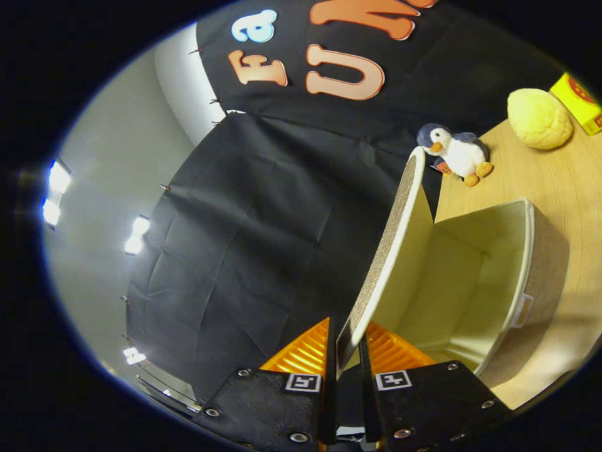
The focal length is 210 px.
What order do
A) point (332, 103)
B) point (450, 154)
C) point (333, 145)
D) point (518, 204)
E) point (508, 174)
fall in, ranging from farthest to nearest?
point (333, 145), point (332, 103), point (450, 154), point (508, 174), point (518, 204)

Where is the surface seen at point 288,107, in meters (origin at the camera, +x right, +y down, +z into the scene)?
(-0.107, -0.725, 0.944)

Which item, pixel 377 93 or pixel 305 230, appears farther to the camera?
pixel 305 230

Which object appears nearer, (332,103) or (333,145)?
(332,103)

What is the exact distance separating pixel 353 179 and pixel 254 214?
517 millimetres

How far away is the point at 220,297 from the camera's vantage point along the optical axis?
33.83 inches

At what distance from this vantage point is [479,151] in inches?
13.76

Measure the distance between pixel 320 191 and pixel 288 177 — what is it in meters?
0.185

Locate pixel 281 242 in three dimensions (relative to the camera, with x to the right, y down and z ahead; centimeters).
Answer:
(-9.0, 8.1, 92.0)

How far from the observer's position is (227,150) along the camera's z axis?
1.098m

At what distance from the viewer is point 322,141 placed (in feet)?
3.237

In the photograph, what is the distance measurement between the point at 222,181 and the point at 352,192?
687 mm

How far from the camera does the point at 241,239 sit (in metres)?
0.934

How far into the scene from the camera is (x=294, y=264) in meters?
0.886

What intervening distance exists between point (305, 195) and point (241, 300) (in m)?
0.633

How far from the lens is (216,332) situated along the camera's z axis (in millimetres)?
808

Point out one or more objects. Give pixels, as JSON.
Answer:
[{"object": "box lid", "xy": [389, 242]}]

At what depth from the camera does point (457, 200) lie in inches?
19.48
